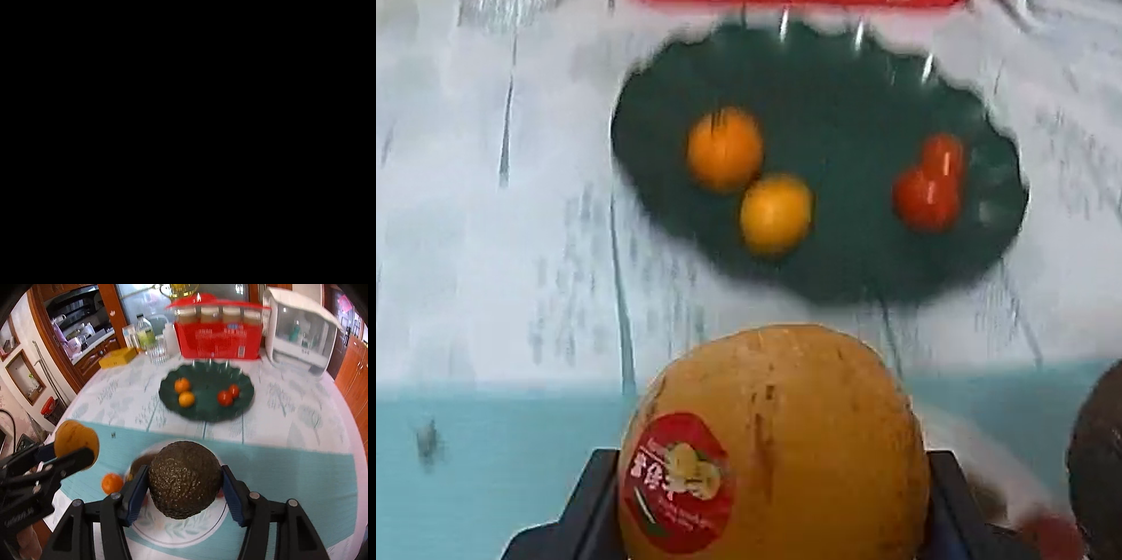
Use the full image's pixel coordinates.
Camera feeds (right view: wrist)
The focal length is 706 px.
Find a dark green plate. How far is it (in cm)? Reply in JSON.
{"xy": [822, 168], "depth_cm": 39.9}
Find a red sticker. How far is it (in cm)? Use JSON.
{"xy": [680, 483], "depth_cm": 9.4}
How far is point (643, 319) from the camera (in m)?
0.33
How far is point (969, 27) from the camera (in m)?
0.55
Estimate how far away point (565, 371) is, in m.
0.30
